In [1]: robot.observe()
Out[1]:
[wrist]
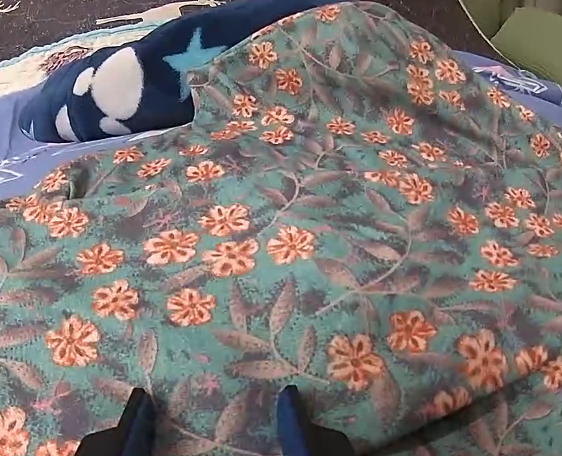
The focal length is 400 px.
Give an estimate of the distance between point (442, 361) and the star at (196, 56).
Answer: approx 26.0 centimeters
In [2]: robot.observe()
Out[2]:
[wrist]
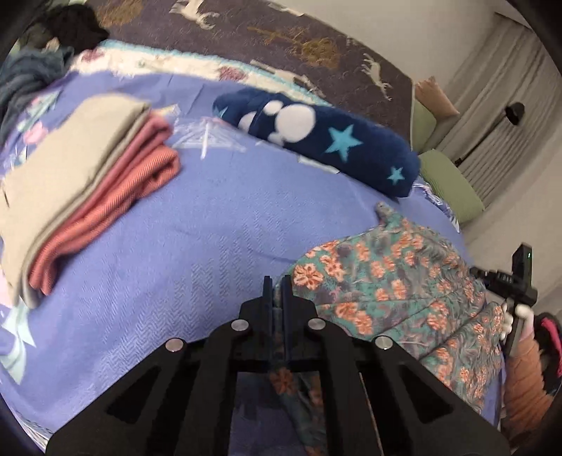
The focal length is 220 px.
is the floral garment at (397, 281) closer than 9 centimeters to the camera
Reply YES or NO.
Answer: NO
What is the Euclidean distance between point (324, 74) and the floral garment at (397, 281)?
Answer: The distance is about 95.7 centimeters.
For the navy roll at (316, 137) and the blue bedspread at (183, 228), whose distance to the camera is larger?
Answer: The more distant is the navy roll.
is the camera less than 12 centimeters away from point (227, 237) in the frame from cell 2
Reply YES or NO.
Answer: NO
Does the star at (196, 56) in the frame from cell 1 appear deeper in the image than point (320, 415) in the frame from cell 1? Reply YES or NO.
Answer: YES
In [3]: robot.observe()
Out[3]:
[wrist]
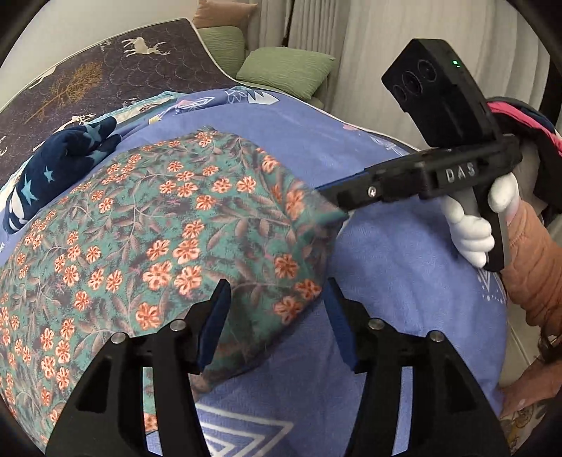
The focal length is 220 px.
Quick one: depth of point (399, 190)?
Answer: Somewhere near 11.1 centimeters.
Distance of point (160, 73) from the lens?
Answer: 71.3 centimeters.
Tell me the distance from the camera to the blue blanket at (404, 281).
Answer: Estimated at 15.8 centimeters.
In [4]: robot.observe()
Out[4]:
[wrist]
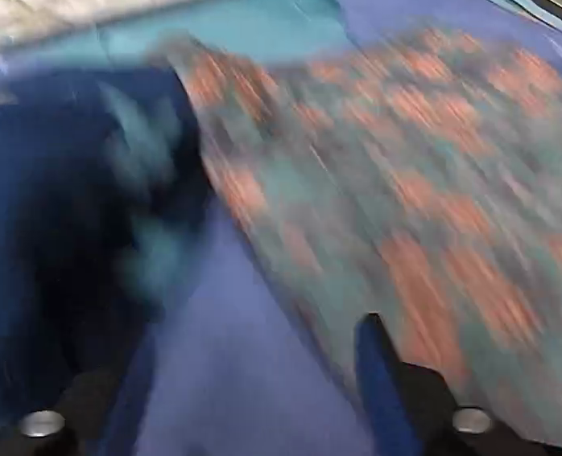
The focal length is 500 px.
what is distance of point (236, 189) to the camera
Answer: I'd estimate 19.7 centimeters.
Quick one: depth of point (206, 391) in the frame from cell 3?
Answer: I'd say 9.7 centimeters.
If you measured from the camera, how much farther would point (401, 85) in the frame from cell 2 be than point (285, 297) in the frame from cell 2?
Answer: Roughly 84.3 centimeters.
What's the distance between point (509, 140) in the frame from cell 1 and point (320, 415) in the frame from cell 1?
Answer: Roughly 22.5 centimeters in a straight line.
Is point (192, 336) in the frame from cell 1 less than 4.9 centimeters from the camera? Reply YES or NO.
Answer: NO
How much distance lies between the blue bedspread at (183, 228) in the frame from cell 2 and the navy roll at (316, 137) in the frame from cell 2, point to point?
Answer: It comes to 24.4 centimeters.
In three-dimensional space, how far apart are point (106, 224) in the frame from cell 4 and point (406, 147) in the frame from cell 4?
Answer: Close to 14.6 centimeters.
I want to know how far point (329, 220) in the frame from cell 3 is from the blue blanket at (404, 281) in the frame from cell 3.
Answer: About 8.9 centimeters.
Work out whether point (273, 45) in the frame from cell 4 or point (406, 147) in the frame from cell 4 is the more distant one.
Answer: That's point (273, 45) in the frame from cell 4.
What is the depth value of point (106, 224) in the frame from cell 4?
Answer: 14.2 centimeters, roughly.
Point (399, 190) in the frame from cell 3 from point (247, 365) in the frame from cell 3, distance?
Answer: I get 13.9 centimeters.
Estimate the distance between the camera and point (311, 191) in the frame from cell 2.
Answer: Close to 22.5 centimeters.
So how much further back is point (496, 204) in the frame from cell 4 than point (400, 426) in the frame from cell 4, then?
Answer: Looks like 11.7 centimeters.
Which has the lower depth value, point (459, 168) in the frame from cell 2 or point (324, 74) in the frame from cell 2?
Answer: That would be point (324, 74) in the frame from cell 2.
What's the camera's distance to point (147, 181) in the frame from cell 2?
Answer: Close to 15.7 centimeters.
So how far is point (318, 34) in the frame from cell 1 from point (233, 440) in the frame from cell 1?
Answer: Best guess: 23.5 centimeters.
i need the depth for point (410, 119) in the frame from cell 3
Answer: 87.1 centimeters.
